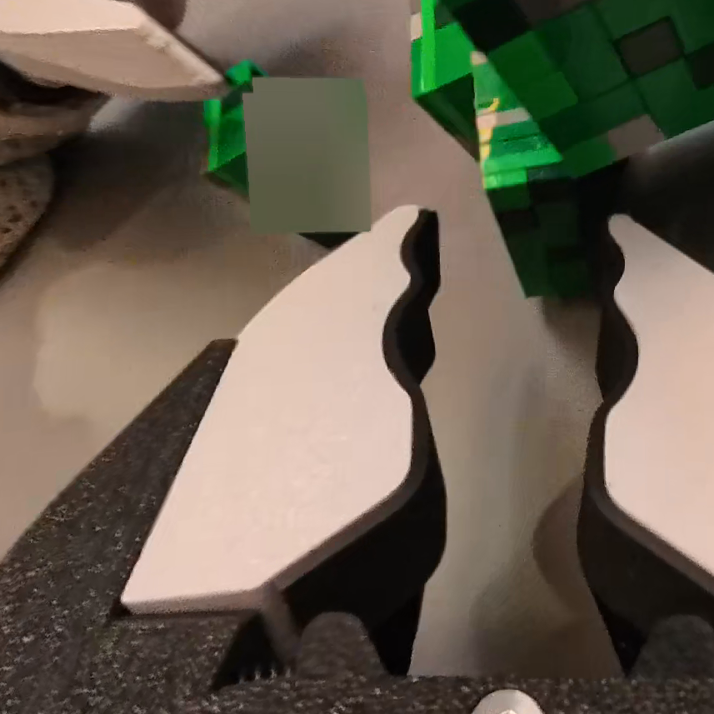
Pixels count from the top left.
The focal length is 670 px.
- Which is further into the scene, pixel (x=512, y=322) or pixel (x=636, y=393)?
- Pixel (x=512, y=322).
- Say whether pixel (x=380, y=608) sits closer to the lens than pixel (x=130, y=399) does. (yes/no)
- Yes.
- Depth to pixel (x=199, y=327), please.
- 24.4 cm.
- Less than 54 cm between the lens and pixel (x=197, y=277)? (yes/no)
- Yes.
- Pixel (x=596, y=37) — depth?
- 8.0 cm.
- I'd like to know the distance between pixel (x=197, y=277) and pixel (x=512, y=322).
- 13.0 cm.
